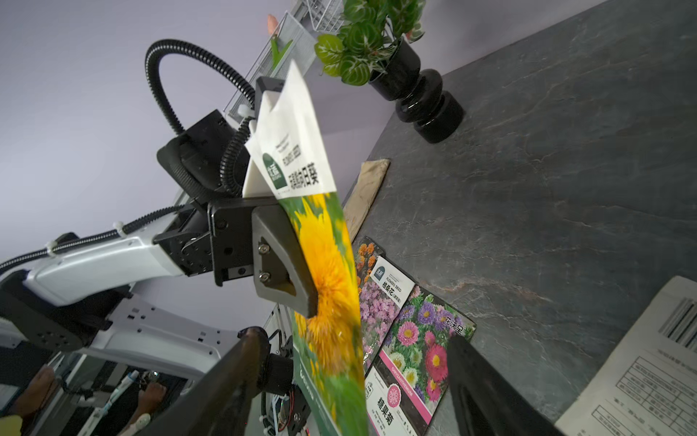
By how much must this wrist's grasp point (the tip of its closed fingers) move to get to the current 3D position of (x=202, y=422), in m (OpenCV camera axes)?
(-0.040, 0.002, -0.030)

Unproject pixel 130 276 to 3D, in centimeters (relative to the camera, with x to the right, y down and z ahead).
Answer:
(-22.8, 6.2, 25.2)

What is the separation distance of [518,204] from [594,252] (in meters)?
0.093

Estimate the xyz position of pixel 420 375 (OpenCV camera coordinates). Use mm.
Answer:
(87, 186, 298)

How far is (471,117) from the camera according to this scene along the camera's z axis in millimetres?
463

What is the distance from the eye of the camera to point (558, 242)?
25.2cm

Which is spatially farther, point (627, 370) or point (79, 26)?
point (79, 26)

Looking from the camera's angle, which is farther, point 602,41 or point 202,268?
point 602,41

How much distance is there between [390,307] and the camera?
0.385 meters

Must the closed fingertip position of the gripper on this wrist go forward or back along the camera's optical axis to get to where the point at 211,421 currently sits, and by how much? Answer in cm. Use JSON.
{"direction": "back", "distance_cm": 2.6}

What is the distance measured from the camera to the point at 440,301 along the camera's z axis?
32.4 centimetres

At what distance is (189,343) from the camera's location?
1.277 ft

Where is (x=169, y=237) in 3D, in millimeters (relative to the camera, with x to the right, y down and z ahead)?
(-165, 21, 223)

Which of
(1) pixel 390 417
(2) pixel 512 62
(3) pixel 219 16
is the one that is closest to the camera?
(1) pixel 390 417

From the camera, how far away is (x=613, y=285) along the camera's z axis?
0.206 meters

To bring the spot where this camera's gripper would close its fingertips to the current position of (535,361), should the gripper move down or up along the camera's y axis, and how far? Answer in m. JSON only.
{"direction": "down", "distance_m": 0.076}

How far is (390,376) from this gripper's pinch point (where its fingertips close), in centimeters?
29.0

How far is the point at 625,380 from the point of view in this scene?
0.583ft

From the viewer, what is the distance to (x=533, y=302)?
24.5 centimetres

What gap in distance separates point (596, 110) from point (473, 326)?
0.901 ft

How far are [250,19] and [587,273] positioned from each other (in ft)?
2.672

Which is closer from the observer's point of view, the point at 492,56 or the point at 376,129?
the point at 492,56

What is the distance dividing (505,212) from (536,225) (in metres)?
0.042

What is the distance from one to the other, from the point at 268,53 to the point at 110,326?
0.620 meters

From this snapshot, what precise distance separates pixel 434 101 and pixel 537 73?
0.511ft

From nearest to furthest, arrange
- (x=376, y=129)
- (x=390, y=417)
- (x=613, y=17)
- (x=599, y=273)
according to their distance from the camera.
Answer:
(x=599, y=273)
(x=390, y=417)
(x=613, y=17)
(x=376, y=129)

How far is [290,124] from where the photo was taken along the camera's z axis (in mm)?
98
